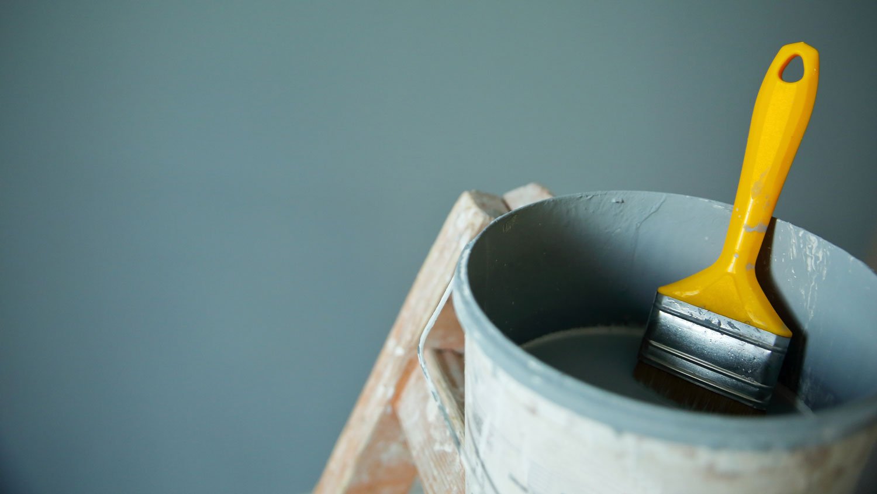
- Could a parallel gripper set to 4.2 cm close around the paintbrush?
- No
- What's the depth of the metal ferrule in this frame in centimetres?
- 32.9 cm
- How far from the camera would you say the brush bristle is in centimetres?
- 33.8 cm
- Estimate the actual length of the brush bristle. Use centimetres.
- 7.0 cm
